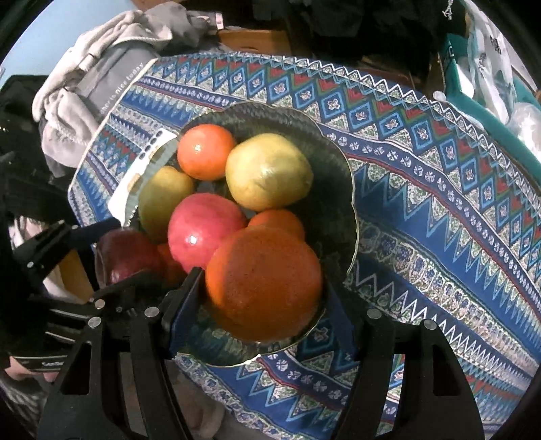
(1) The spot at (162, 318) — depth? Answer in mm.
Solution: Looks like 69 millimetres.
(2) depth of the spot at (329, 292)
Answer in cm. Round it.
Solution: Roughly 9 centimetres.
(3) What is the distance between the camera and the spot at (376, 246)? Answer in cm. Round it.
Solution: About 15 centimetres from the camera.
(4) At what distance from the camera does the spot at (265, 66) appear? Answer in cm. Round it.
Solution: That's 23 centimetres.
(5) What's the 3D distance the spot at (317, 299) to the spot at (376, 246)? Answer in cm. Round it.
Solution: Around 8 centimetres, point to point.
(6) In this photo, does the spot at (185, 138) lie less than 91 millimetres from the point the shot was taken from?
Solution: No.
